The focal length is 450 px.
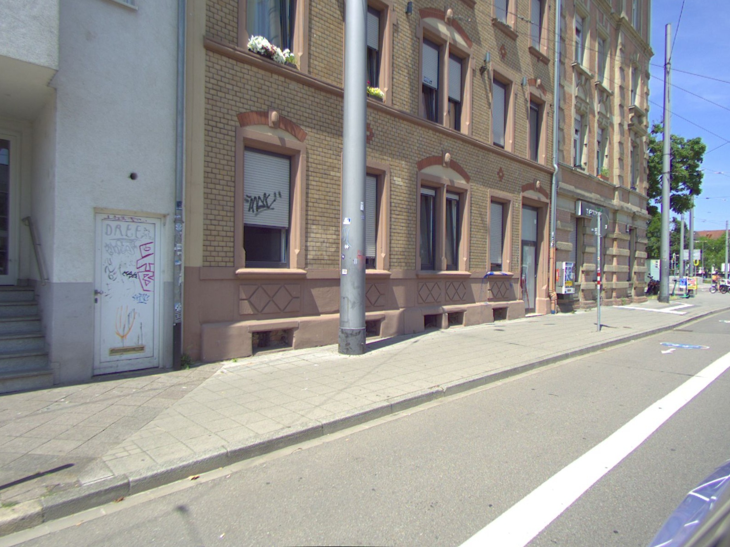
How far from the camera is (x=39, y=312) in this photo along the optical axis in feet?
19.1

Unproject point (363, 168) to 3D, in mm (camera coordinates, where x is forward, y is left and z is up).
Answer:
(7523, 31, 1686)

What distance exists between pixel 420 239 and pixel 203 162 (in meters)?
5.22

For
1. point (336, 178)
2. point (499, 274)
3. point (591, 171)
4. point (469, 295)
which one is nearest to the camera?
point (336, 178)

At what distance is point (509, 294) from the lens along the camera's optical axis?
13163 millimetres

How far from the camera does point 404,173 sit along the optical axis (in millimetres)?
9733

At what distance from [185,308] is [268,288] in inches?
55.5

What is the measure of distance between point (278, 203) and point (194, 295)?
2.17 meters

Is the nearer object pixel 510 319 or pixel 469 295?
pixel 469 295

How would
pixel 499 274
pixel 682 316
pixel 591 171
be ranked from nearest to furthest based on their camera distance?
pixel 499 274 < pixel 682 316 < pixel 591 171

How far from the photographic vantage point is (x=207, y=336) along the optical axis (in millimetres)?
6542

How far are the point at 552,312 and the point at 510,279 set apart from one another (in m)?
2.60

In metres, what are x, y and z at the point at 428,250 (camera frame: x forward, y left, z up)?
(10.92, -1.51, 0.53)

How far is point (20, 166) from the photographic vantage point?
21.1ft

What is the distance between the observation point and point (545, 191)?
48.1 ft

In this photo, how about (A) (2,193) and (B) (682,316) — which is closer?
(A) (2,193)

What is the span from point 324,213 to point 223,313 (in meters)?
2.59

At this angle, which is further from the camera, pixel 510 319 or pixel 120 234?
pixel 510 319

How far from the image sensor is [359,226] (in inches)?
354

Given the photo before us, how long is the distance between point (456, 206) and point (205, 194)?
22.7 ft

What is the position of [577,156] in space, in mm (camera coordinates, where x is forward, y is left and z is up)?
(17350, -7904, 4232)

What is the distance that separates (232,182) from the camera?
6.88 meters

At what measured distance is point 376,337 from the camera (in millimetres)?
9064
